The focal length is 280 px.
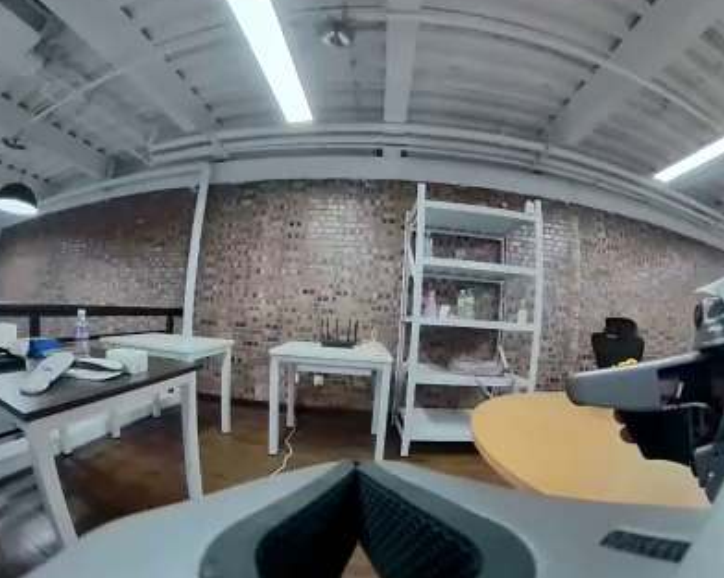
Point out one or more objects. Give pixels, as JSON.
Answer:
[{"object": "pale slipper", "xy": [47, 373]}]

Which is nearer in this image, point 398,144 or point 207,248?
point 398,144

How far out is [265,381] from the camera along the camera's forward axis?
2.542m

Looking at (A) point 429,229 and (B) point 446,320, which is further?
(A) point 429,229

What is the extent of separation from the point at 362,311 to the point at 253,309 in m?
1.071

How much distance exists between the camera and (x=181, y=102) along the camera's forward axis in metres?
1.930

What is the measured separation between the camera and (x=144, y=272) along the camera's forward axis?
8.853 feet

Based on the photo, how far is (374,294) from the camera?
2591mm

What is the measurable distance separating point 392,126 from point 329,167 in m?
0.789

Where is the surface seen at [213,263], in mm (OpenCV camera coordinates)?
(-1530, -294, 2670)

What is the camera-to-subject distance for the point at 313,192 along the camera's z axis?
2.696 meters

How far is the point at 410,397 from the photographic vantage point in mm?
1838

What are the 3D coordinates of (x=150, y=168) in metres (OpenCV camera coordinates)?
(-2.573, -1.562, 2.831)

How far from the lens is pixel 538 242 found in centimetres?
196.2

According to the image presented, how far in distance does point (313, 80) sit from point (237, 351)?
8.482ft

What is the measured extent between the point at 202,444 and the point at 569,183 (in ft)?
13.841

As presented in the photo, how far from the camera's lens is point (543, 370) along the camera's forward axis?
2458mm
